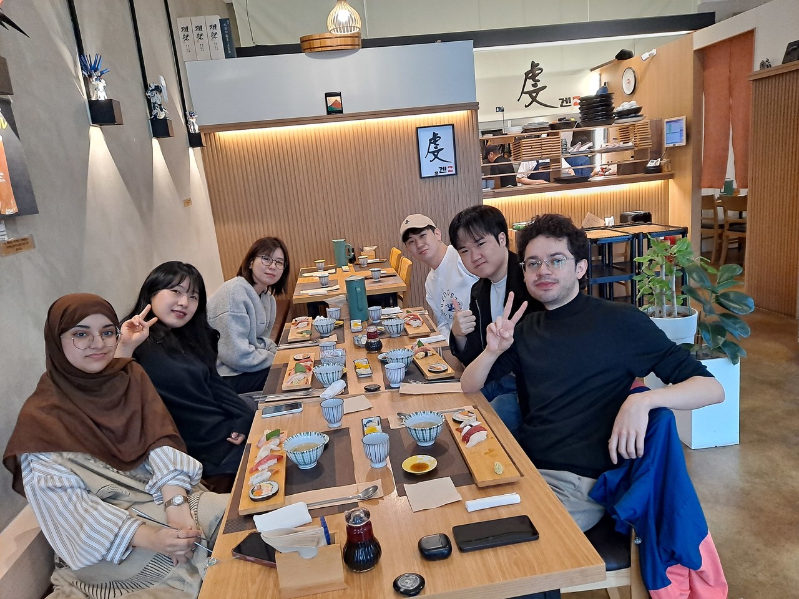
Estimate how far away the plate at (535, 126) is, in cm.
641.6
